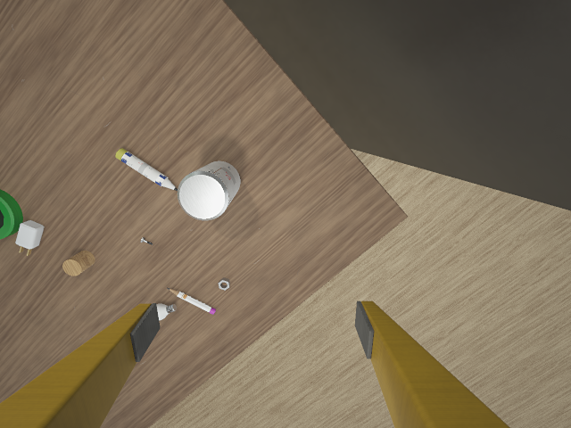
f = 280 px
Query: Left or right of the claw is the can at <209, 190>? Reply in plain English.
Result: Left, as far as I can tell.
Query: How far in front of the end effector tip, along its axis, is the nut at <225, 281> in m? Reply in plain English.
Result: About 0.369 meters along the axis.
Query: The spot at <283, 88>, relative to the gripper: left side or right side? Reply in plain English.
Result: Right!
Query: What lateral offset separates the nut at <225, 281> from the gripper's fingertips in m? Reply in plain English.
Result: Should be 0.096 meters to the left.
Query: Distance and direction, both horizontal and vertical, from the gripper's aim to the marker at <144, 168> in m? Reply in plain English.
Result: About 0.211 meters to the left and 0.007 meters up.
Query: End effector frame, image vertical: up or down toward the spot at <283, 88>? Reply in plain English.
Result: Up, toward the spot at <283, 88>.
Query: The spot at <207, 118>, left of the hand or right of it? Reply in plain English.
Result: Left, as far as I can tell.
